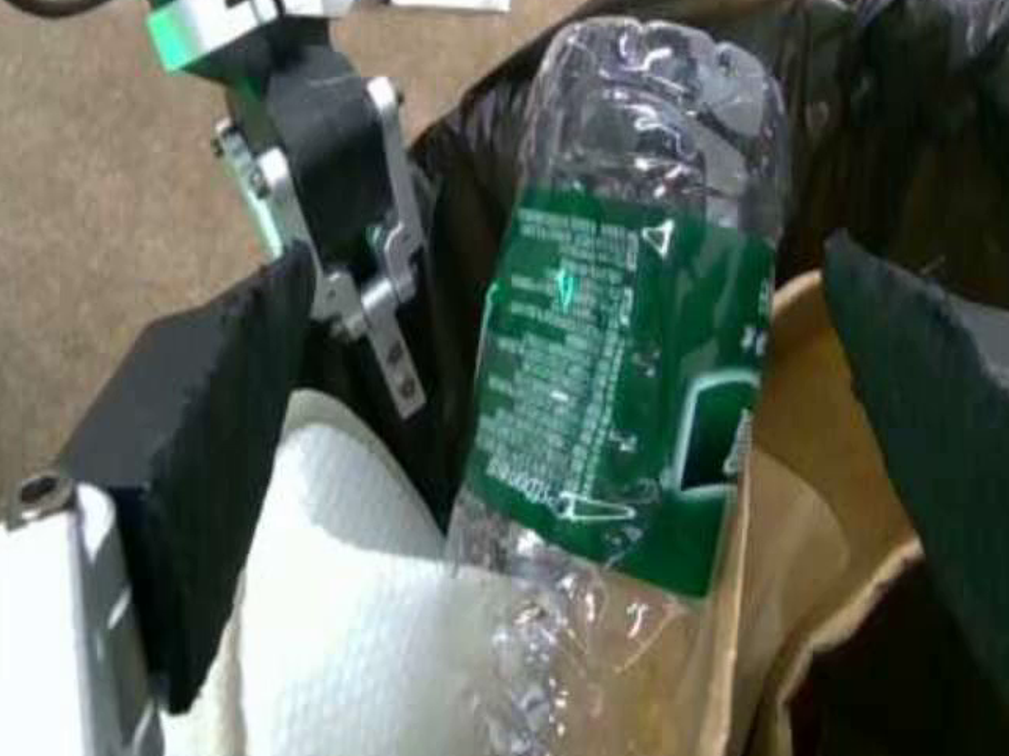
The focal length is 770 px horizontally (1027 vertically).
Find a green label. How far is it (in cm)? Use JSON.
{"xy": [623, 339], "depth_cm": 14.9}
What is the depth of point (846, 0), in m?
0.177
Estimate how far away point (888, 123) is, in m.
0.174
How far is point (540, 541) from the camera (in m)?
0.155
